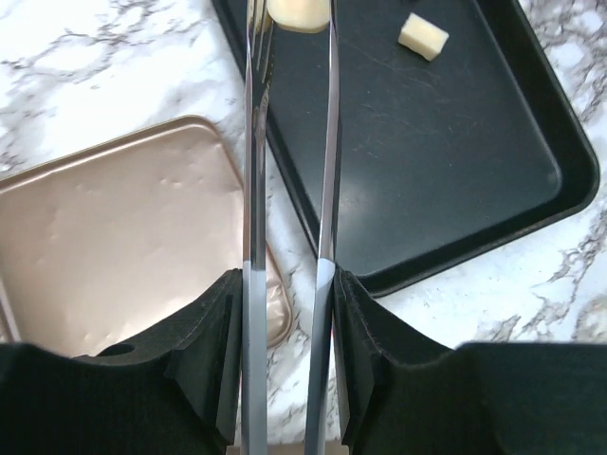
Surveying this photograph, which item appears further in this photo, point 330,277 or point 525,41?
point 525,41

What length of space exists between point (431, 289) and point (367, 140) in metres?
0.129

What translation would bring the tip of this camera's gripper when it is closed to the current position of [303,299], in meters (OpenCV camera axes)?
(0.005, 0.031, 0.130)

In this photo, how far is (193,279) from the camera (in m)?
0.271

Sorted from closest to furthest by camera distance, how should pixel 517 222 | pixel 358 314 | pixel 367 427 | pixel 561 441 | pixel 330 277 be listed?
pixel 561 441 → pixel 367 427 → pixel 358 314 → pixel 330 277 → pixel 517 222

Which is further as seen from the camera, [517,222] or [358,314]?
[517,222]

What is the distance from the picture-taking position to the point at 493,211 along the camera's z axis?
0.988 feet

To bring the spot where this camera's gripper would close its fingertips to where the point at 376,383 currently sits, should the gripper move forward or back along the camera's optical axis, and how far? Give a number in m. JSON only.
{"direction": "back", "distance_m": 0.094}

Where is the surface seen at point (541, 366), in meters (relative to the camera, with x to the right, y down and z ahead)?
(0.021, 0.012, 0.032)

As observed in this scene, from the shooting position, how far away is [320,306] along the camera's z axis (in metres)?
0.126

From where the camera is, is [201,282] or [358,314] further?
[201,282]

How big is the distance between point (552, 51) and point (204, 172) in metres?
0.327

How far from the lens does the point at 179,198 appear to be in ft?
0.914

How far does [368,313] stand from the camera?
96 mm

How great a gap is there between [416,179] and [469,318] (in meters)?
0.117

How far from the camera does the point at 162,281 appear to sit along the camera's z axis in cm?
26.9

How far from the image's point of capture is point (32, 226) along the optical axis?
0.267 metres

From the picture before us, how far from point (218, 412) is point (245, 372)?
0.029 m

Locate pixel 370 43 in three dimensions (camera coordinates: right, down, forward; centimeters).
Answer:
(5.4, -16.2, 31.6)

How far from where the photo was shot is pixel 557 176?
313 millimetres

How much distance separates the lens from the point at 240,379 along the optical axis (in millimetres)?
124

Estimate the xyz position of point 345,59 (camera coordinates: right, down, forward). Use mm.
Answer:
(33, -146, 312)

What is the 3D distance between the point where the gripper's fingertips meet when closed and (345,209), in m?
0.151

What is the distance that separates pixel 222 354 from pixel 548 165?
12.88 inches

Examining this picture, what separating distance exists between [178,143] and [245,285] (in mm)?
191

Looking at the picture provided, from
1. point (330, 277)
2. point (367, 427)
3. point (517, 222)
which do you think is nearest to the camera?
point (367, 427)

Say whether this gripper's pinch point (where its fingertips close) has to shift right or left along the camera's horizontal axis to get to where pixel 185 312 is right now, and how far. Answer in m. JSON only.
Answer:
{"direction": "left", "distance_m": 0.025}
